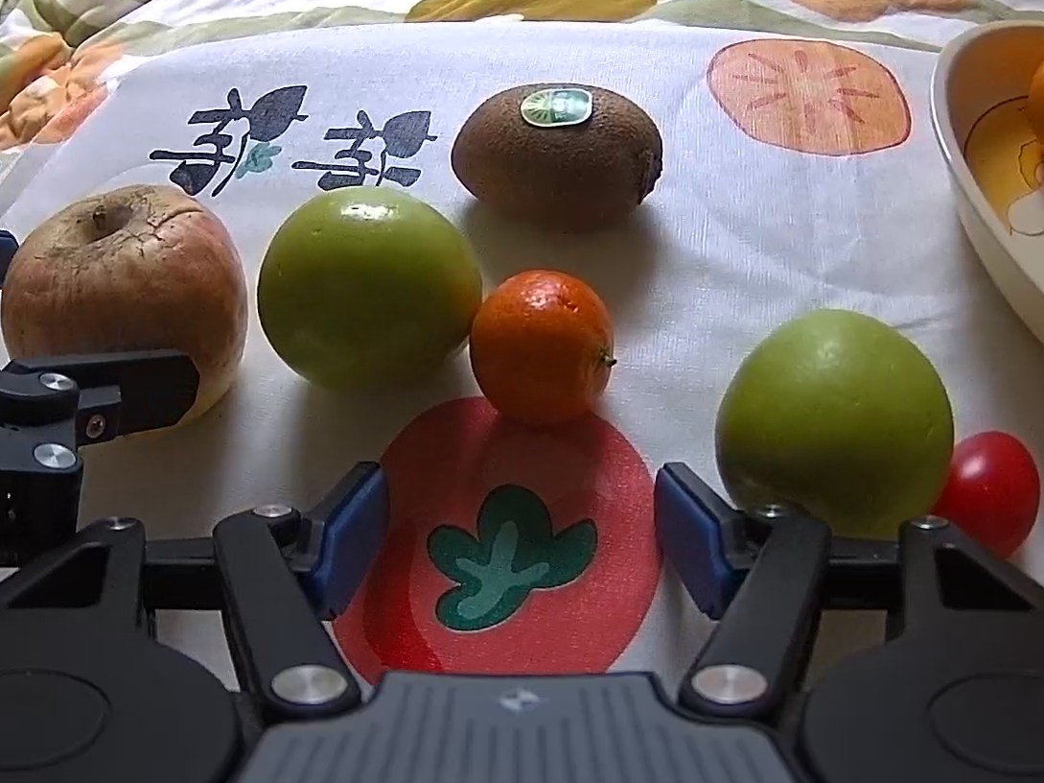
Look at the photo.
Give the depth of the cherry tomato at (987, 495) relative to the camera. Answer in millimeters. about 128 millimeters
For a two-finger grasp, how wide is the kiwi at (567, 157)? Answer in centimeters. about 6.0 centimeters
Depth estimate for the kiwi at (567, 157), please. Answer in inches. about 7.7 inches
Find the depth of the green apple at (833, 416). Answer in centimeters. about 12.4 centimeters
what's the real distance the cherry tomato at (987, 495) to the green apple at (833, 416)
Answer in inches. about 1.9 inches
